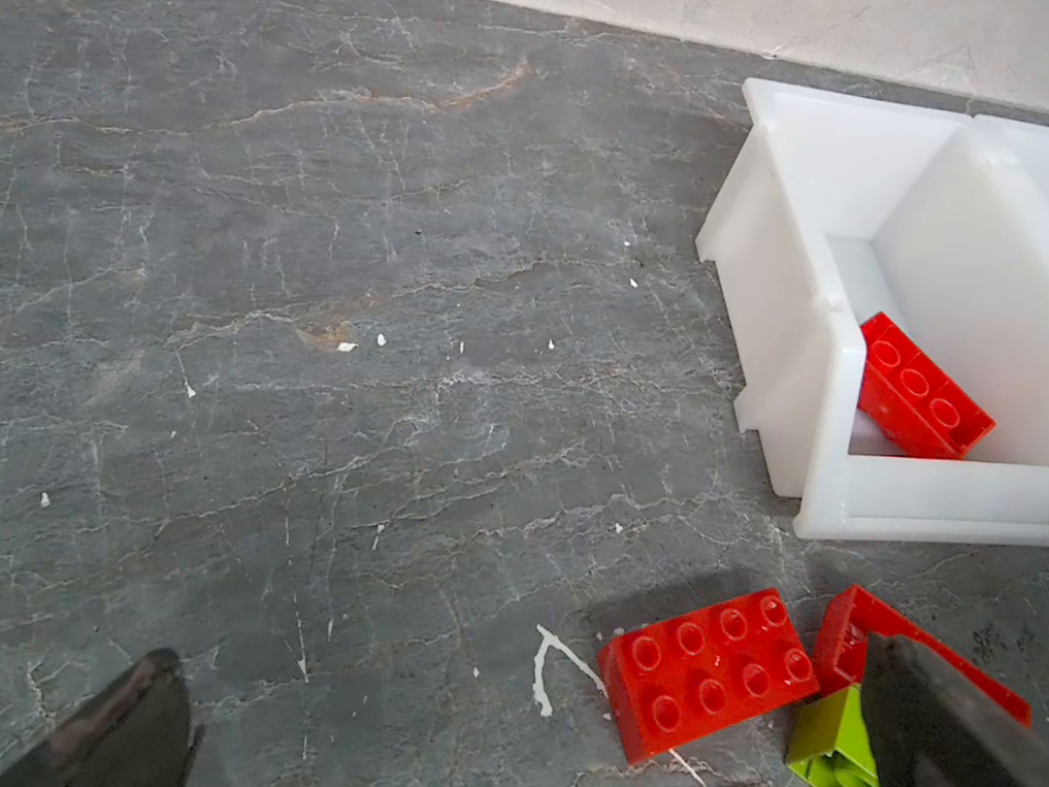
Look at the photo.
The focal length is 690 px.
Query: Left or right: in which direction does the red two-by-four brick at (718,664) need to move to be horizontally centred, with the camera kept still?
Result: Left
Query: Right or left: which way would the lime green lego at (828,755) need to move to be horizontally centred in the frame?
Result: Left
